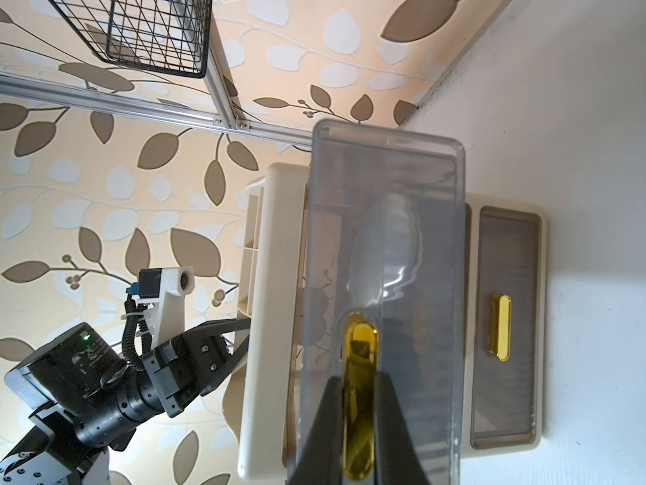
Give an estimate of the distance between the spot at x=487, y=271 and the spot at x=626, y=108. (Unit: millimetres) Roughly is fine. Answer: About 142 millimeters
What's the camera's distance to the spot at x=533, y=58? (Unit: millimetres) Roughly is fine. Answer: About 247 millimeters
Depth check: which is nearer the camera, the spot at x=288, y=152 or the spot at x=494, y=291? Answer: The spot at x=494, y=291
Is the spot at x=626, y=108 nearer to the camera than the spot at x=575, y=147, or the other way round? Answer: The spot at x=626, y=108
Calculate the distance from the spot at x=575, y=147 to the spot at x=494, y=291. (Unit: millimetres) Roughly is fine. Answer: About 129 millimeters
Q: distance between the spot at x=279, y=406 and the spot at x=288, y=152? (Unit: millimetres) Roughly is fine. Answer: About 722 millimeters
For this image, determine the depth of the spot at x=279, y=406. (Unit: millimetres) Roughly is fine. Answer: About 185 millimeters
